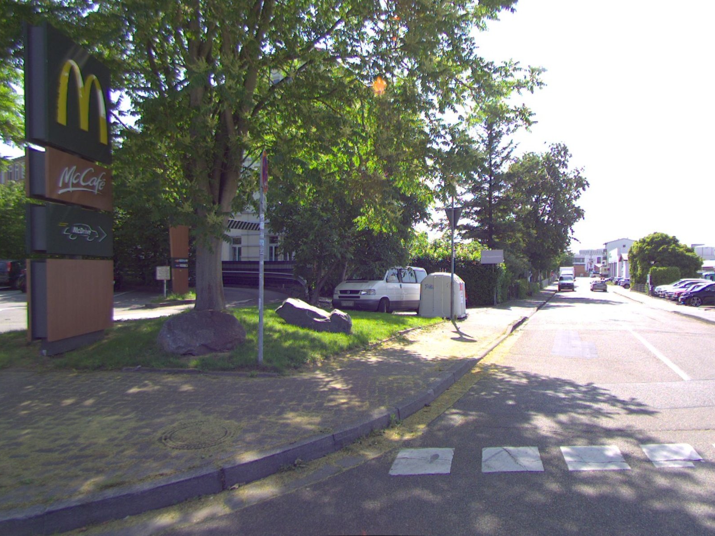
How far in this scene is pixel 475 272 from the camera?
2399 centimetres

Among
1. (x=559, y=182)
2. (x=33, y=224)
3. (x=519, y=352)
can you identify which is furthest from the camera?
(x=559, y=182)

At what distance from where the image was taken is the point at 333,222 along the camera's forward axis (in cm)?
1570

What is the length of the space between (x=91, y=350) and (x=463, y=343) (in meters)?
6.84

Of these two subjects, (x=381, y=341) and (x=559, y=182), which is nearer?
(x=381, y=341)

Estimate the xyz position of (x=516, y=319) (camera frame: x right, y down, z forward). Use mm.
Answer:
(5392, 1662, 14640)

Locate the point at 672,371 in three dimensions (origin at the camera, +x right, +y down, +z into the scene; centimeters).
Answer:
(511, 162, 689)

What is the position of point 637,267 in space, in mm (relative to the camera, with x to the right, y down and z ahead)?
(30949, -34, 47363)

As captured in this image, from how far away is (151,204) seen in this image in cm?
717

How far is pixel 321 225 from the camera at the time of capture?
1718 centimetres

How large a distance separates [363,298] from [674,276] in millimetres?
41389

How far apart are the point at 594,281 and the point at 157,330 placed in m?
57.8

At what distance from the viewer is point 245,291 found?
20172 millimetres

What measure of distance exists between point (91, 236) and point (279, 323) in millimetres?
3505

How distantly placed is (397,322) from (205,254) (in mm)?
4673

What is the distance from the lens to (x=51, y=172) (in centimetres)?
624

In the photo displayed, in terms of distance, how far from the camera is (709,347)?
939cm

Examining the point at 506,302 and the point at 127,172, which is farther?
the point at 506,302

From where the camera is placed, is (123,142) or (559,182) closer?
(123,142)

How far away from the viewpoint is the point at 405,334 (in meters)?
9.80

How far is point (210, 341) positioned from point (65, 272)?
223cm

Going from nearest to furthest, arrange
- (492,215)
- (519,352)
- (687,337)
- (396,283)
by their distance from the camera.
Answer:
1. (519,352)
2. (687,337)
3. (396,283)
4. (492,215)

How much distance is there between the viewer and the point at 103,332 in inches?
299
